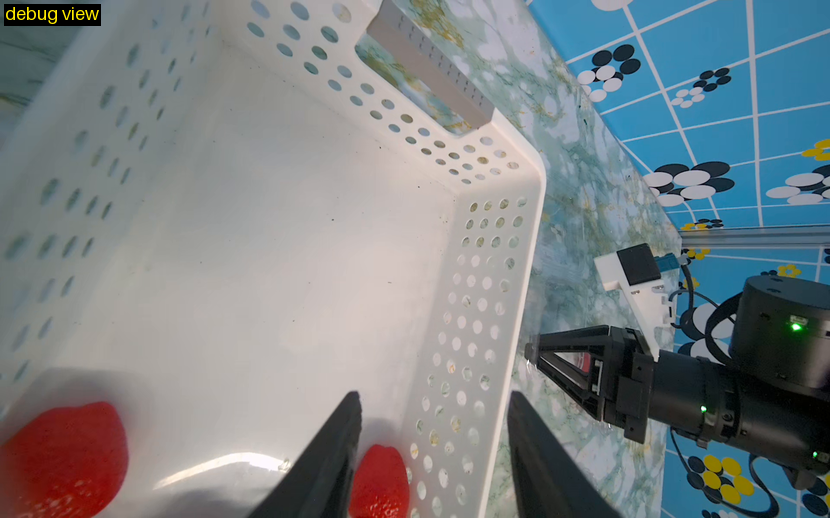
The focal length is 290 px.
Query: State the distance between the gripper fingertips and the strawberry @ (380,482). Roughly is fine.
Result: approximately 5 in
